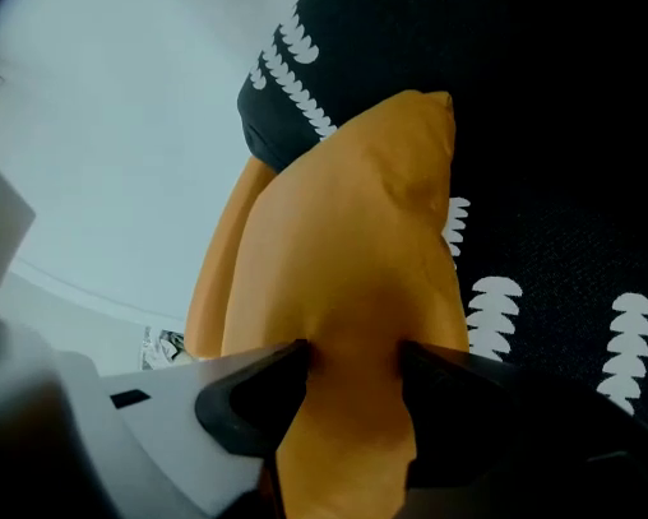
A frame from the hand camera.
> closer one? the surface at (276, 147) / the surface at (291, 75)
The nearer one is the surface at (291, 75).
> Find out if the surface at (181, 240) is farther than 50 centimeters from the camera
yes
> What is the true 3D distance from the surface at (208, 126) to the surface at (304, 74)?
I get 55.4 centimeters.
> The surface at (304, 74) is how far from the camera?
The camera is 22.0 centimeters from the surface at (304, 74).
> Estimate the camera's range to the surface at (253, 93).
31.2 centimeters from the camera.
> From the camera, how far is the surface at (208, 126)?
Its depth is about 56.3 centimeters.
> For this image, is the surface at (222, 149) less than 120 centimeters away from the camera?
yes
